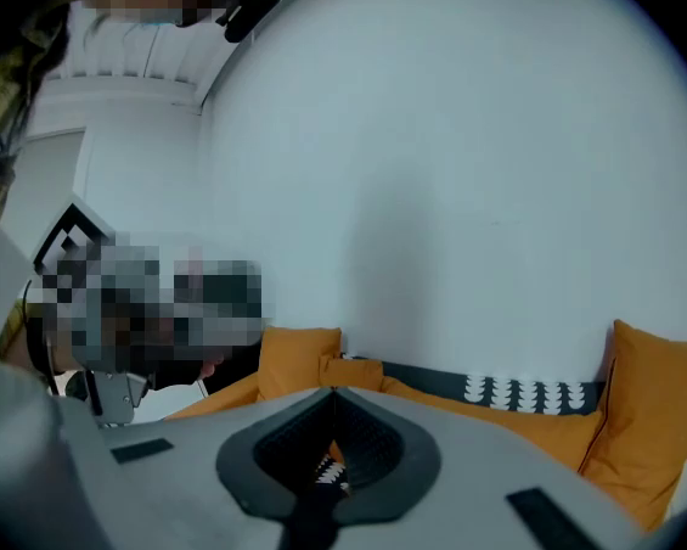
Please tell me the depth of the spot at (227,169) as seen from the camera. 977 millimeters, roughly.
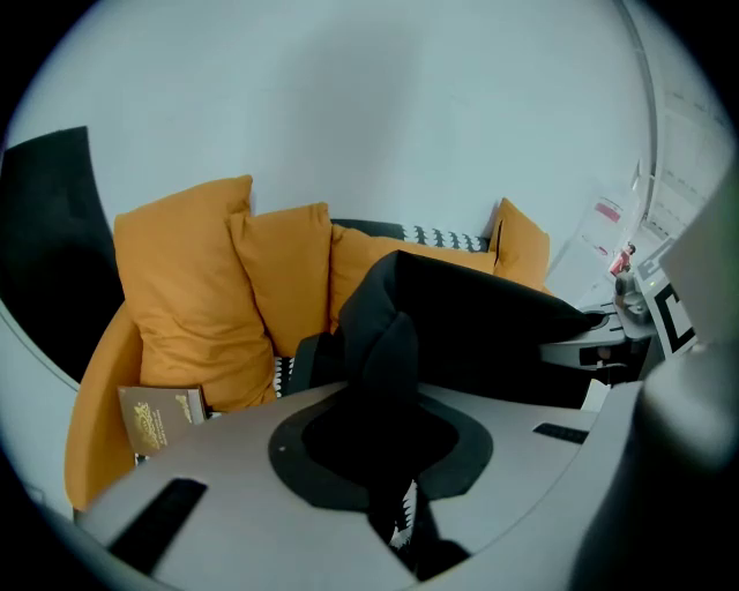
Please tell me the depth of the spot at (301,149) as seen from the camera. 293 millimeters, roughly.
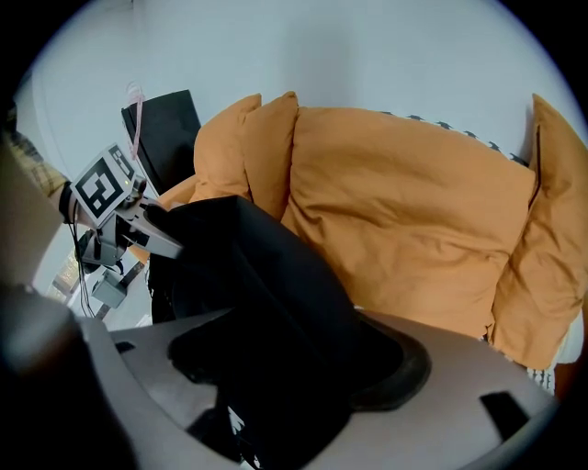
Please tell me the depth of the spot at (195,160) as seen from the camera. 460 millimeters, roughly.
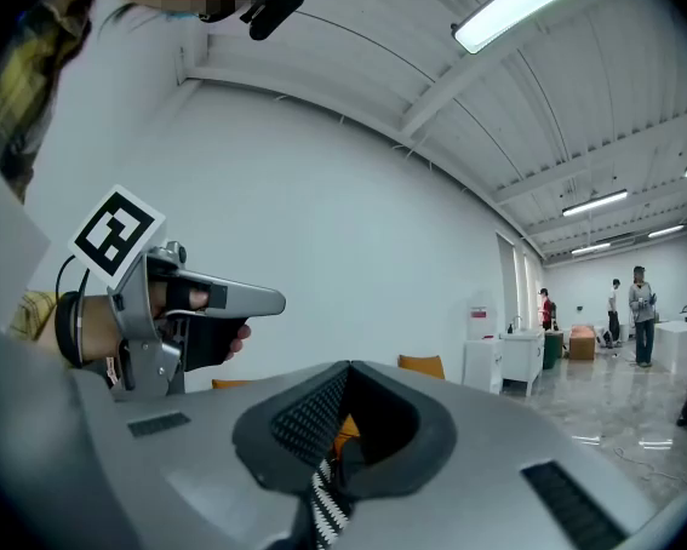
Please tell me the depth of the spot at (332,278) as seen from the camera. 1108 millimeters, roughly.
